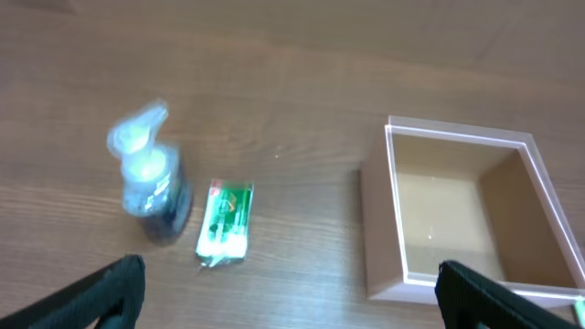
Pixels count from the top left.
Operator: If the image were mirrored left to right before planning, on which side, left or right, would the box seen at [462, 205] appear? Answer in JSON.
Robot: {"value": "left"}
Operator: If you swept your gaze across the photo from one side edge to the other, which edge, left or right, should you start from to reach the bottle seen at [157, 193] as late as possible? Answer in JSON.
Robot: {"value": "right"}
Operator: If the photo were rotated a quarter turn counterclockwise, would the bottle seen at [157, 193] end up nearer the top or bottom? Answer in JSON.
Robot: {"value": "bottom"}
